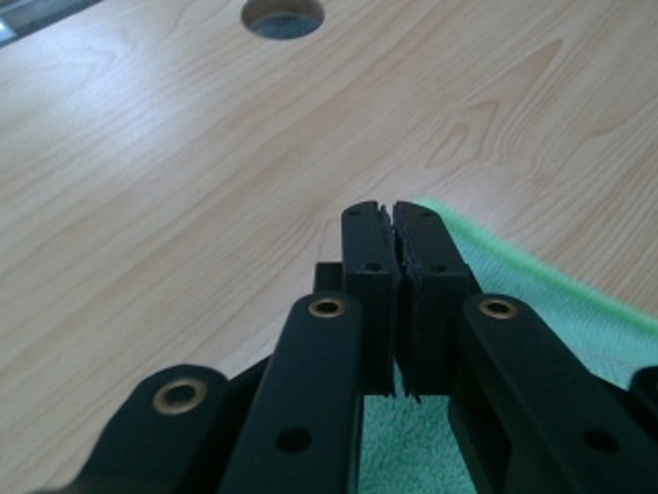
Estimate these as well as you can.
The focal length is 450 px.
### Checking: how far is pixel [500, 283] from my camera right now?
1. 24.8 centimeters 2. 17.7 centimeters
2

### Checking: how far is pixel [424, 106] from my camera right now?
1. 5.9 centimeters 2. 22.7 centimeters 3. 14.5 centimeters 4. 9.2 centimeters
2

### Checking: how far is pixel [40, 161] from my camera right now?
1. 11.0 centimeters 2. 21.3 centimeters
2

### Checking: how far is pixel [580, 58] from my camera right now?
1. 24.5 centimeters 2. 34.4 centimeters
1

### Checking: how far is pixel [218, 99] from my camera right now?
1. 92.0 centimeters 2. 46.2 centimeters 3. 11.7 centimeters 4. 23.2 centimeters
4

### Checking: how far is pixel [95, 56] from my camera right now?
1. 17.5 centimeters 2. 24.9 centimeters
2

